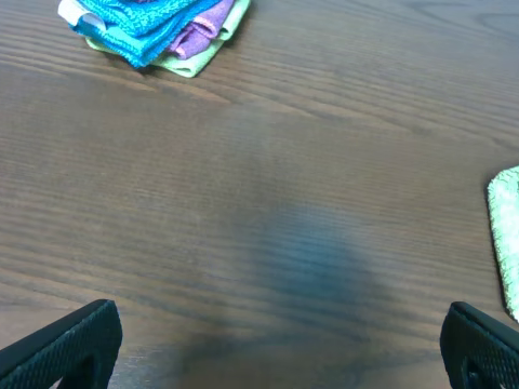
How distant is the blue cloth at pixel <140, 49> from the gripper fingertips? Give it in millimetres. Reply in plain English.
The gap from the gripper tips to the blue cloth at pixel <140, 49> is around 241mm.

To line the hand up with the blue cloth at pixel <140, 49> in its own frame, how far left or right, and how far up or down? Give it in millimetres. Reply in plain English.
To line the gripper up with the blue cloth at pixel <140, 49> in its own frame, it should move 103mm to the left and 56mm up.

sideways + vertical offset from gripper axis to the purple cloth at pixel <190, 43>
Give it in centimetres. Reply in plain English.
Aligning the claw with the purple cloth at pixel <190, 43> in the gripper's own frame takes 7.3cm to the left and 5.7cm up.

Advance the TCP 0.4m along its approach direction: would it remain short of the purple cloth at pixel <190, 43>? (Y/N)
N

